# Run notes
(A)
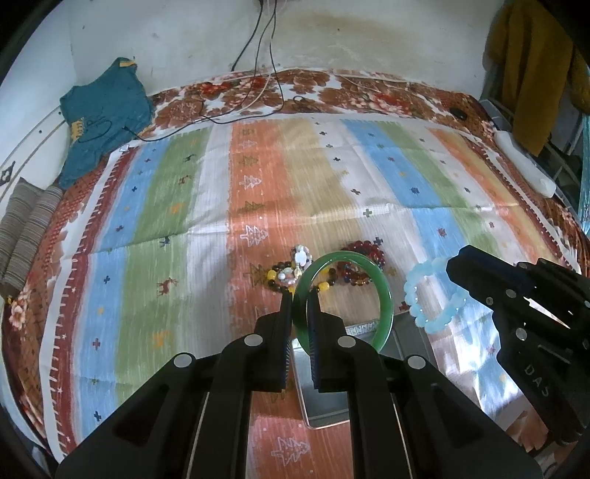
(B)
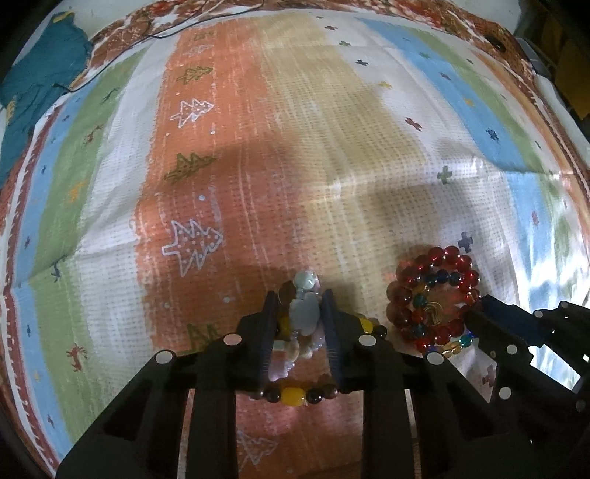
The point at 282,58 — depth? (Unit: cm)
19cm
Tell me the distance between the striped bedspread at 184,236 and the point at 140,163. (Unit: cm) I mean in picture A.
33cm
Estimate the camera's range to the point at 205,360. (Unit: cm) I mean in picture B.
7cm
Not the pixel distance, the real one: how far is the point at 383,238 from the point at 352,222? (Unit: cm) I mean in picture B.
2cm
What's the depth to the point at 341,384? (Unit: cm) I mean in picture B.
6cm
